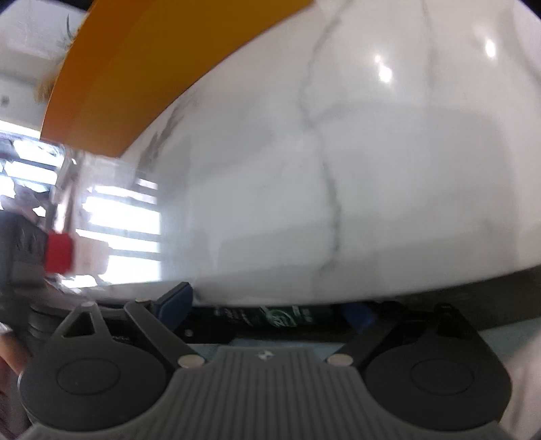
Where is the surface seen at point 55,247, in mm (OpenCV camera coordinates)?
(-431, 40, 381)

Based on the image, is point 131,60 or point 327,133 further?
point 131,60

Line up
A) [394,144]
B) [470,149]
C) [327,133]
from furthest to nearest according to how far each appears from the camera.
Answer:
[327,133] > [394,144] > [470,149]

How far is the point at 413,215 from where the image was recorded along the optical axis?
9.3cm

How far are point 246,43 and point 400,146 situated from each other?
153mm

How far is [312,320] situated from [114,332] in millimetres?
84

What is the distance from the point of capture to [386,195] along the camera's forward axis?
0.101 m

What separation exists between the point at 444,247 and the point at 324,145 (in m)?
0.076

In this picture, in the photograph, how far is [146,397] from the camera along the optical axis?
0.041 meters

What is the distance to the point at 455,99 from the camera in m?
0.081

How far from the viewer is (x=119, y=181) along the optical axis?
0.288 m

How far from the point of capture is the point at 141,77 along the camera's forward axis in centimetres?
16.6

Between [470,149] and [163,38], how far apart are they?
7.86 inches

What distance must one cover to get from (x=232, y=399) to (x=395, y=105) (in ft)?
0.424

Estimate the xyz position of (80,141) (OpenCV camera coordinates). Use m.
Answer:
(-0.219, -0.102, 0.226)

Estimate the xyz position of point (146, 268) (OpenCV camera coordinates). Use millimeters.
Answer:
(-111, 37, 213)

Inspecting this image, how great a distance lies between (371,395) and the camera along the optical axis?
0.043 meters

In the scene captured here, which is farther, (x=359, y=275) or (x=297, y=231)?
(x=297, y=231)

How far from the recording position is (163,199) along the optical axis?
0.678ft

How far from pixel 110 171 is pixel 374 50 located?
367 millimetres

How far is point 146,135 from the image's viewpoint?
0.837 feet

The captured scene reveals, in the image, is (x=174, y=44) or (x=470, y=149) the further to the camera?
(x=174, y=44)

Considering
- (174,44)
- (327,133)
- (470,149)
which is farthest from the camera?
(174,44)
